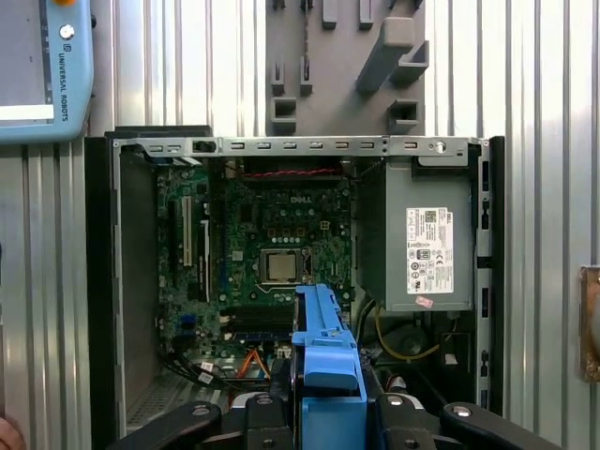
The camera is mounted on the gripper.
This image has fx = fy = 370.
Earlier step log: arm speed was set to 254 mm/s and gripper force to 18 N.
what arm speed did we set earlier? 254 mm/s
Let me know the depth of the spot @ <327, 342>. 14.5 centimetres.
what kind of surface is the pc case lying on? It's on a ridged, silvery metal surface.
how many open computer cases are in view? There is one open computer case.
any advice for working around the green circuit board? Hold it by the edges, avoid pressing on the components, and guard against static.
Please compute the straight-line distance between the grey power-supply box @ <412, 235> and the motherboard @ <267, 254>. 19.6 centimetres.
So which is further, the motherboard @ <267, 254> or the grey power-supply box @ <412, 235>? The motherboard.
